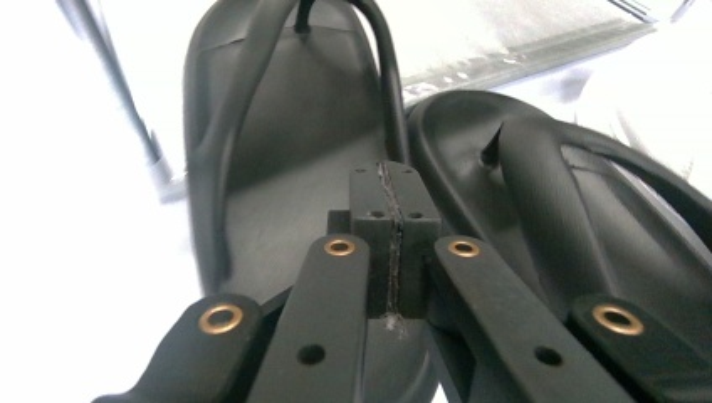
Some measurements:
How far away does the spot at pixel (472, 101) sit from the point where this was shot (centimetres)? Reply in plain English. The spot at pixel (472, 101) sits 22.8 cm from the camera.
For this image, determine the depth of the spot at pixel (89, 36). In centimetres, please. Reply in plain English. The distance from the camera to the spot at pixel (89, 36) is 12.3 cm.
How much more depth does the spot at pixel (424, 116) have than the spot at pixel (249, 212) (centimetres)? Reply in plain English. Compared with the spot at pixel (249, 212), the spot at pixel (424, 116) is farther from the lens by 3.3 cm.
